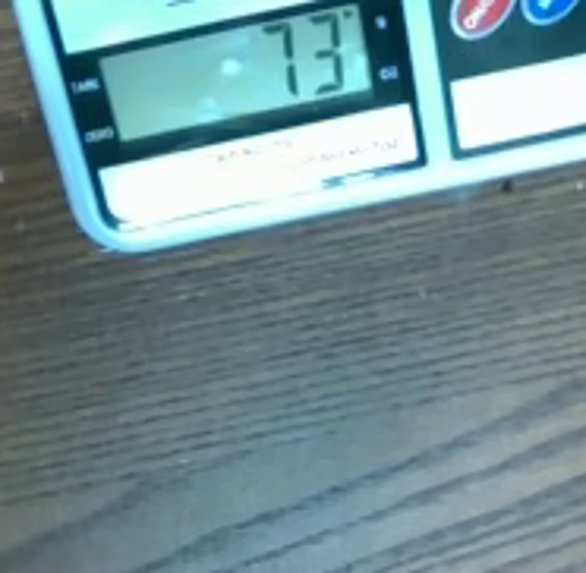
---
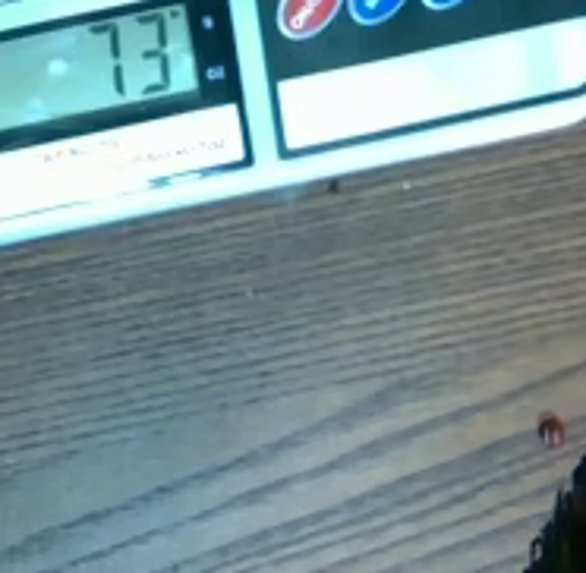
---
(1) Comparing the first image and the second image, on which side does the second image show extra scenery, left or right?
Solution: right
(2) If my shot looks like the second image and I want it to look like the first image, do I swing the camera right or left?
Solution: left
